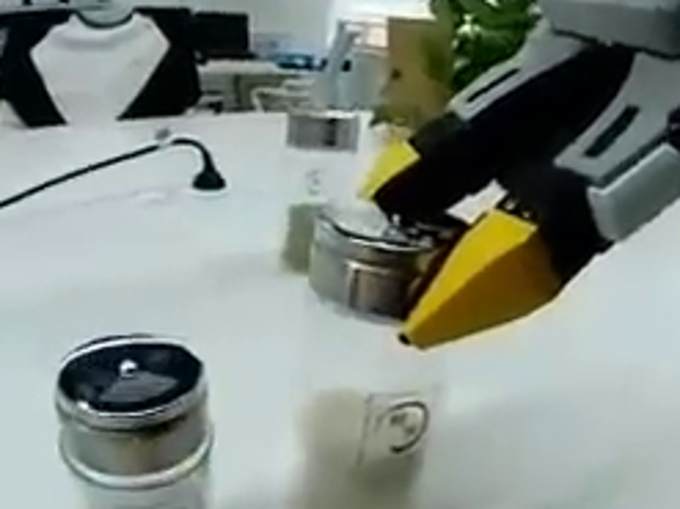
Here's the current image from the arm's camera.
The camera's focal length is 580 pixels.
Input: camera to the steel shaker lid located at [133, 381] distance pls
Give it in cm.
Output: That's 15.5 cm.
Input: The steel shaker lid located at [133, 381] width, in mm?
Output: About 40 mm across.
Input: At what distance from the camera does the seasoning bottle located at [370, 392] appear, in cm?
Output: It's about 19.0 cm away.
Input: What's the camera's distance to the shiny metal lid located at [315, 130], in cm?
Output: The shiny metal lid located at [315, 130] sits about 41.5 cm away.
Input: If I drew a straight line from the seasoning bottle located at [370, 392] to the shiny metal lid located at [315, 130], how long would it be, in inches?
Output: Looks like 10.8 in.
